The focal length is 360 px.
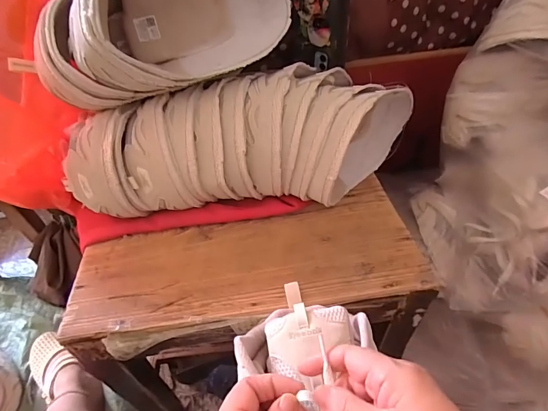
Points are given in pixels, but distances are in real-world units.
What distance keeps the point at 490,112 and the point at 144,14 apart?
46.3cm

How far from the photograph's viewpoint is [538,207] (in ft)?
1.457

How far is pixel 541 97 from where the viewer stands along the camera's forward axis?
463 mm

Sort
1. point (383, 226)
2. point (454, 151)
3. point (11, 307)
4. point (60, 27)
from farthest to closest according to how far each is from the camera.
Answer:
point (11, 307)
point (454, 151)
point (383, 226)
point (60, 27)

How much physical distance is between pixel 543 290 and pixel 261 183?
1.169ft

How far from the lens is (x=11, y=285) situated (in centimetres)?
91.0

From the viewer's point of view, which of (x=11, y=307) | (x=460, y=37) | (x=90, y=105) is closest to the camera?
(x=90, y=105)

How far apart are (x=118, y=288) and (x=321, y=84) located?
0.355 m

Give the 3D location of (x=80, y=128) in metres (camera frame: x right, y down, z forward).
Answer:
(-0.240, -0.095, 0.439)

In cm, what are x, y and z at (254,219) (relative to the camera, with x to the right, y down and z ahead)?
(-2.7, 1.9, 48.5)

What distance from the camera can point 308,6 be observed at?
510mm

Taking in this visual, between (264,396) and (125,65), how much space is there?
1.099ft

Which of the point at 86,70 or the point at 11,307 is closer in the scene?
the point at 86,70

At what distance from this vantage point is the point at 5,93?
1.574ft

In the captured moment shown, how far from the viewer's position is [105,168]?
41.7 centimetres

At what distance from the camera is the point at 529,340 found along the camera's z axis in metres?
0.504

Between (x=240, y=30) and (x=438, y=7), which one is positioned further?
(x=438, y=7)

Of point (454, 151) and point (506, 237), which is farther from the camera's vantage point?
point (454, 151)

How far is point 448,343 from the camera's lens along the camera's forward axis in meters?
0.534

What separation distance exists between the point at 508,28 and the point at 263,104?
1.035 ft

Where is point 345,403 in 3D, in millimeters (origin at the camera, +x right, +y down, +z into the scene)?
(50, 140, 259)

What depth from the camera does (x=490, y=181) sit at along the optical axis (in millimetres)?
509

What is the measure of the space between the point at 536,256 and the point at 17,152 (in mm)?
635
